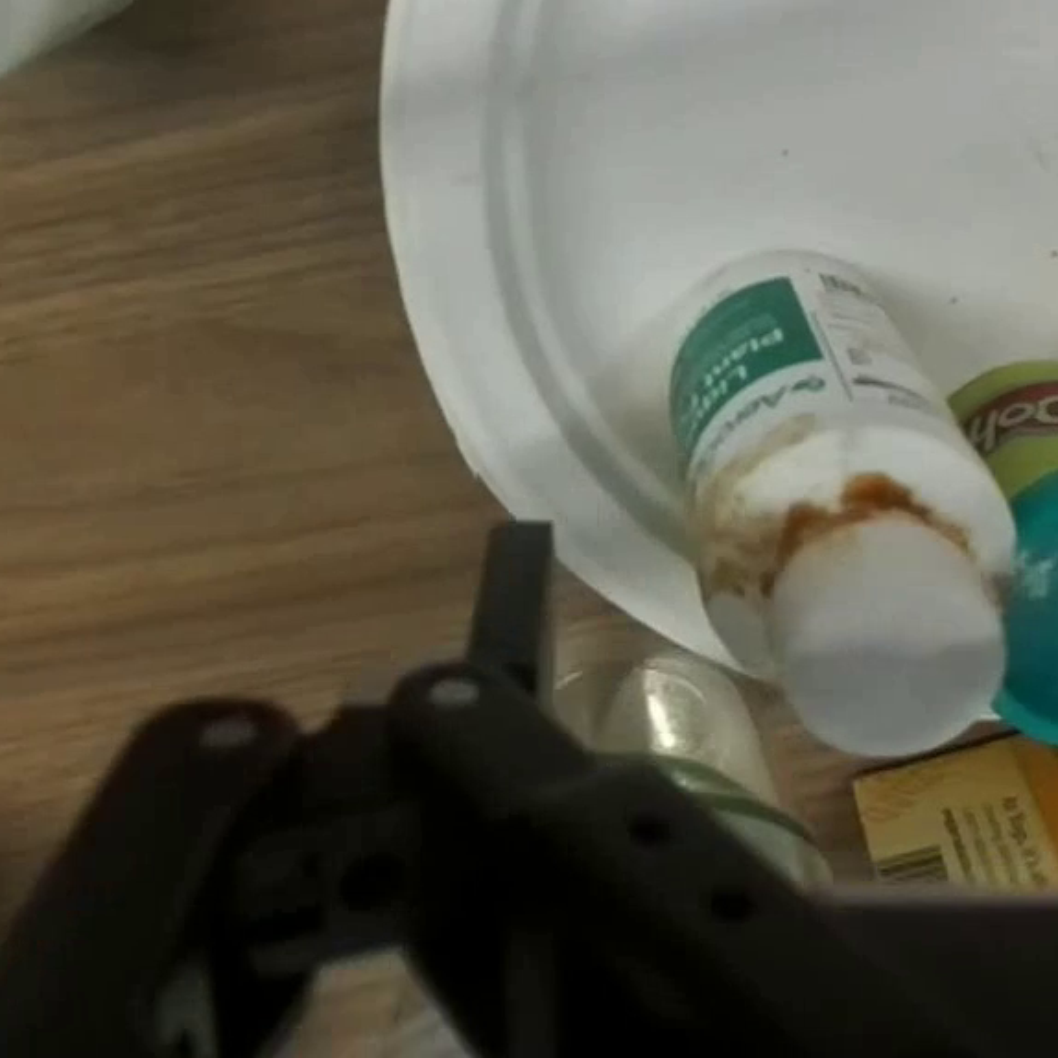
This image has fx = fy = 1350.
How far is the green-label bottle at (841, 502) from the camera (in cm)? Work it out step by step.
Actual span ≈ 4.0 cm
Edges: (698, 588), (962, 431)
Span in pixels = √((962 − 698)² + (588 − 431)²) = 307 px
Depth = focal length × actual span ÷ span in pixels = 1350 × 4.0 ÷ 307 = 17.6 cm
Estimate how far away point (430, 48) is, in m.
0.20
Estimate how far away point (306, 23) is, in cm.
21.9
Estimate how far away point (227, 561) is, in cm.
26.4
